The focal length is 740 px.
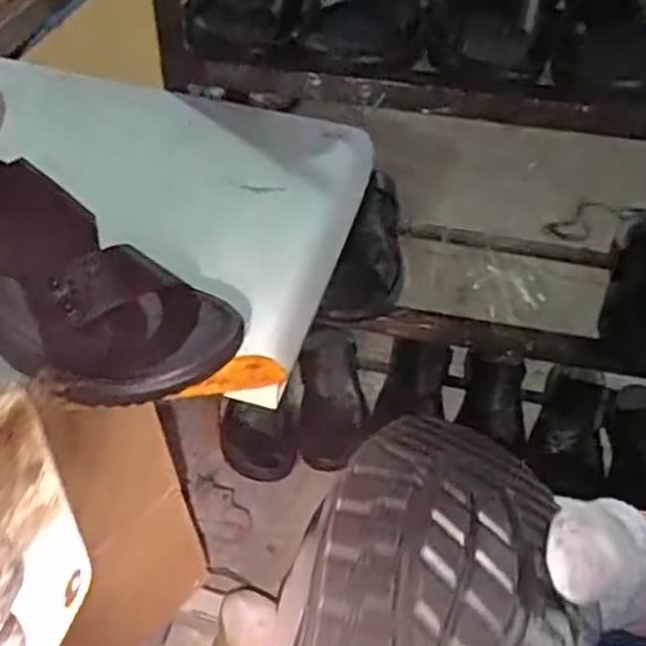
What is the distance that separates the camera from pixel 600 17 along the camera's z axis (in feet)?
2.395

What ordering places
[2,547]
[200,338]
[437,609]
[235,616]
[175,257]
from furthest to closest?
[235,616], [175,257], [200,338], [437,609], [2,547]

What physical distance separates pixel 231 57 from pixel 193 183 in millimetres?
146

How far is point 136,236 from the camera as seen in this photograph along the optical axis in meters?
0.691

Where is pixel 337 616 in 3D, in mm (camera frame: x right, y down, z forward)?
(5, 102, 251)

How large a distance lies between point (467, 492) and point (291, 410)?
87.3 centimetres

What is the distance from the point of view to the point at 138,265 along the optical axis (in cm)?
48.2

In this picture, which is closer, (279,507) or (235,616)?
(235,616)

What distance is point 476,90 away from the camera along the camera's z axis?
28.46 inches

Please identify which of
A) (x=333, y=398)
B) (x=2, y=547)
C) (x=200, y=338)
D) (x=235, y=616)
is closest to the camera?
(x=2, y=547)

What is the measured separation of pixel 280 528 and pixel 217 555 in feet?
0.399

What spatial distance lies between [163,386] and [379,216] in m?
0.543

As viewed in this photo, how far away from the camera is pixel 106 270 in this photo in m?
0.467

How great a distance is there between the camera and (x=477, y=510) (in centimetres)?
30.9

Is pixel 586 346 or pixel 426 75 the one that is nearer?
pixel 426 75

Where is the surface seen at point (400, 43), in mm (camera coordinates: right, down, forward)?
(69, -252, 704)

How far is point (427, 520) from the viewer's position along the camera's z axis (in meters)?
0.294

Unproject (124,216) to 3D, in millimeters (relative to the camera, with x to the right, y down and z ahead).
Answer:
(-183, -96, 687)

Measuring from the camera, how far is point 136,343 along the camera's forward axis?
1.507 ft

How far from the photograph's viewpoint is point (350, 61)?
27.82 inches

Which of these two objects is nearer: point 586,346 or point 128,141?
point 128,141

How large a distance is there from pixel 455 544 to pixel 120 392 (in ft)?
0.823

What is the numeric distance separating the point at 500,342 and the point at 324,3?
44.2 cm
